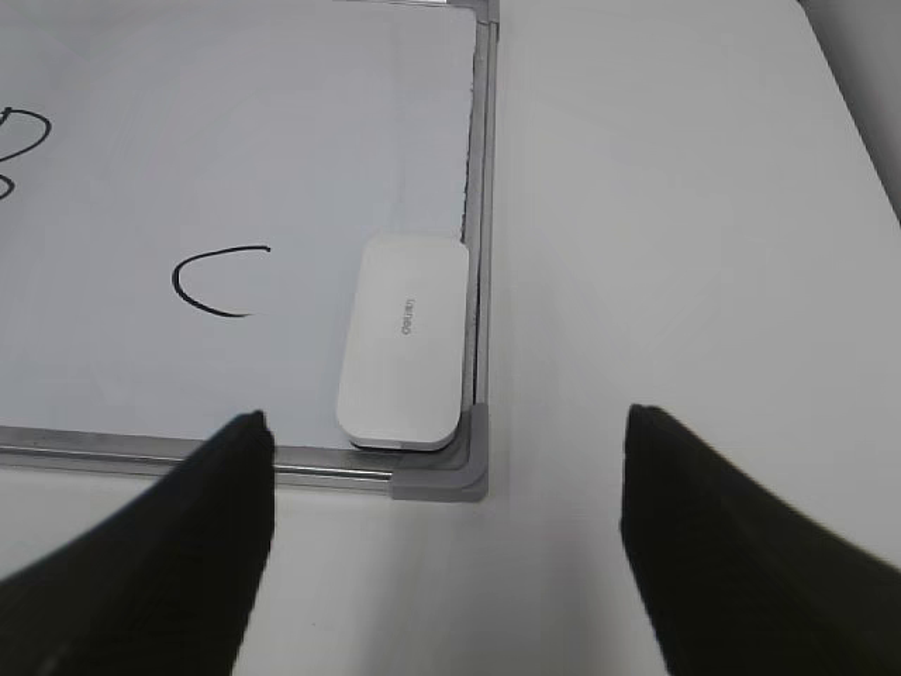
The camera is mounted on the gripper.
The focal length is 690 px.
- What width must the gripper clear to close on the smooth white rounded-oblong plastic eraser? Give it in centimeters.
- roughly 6.3 cm
- How far is the smooth white rounded-oblong plastic eraser from me, looking through this camera? Give it in centimeters.
- roughly 35.7 cm
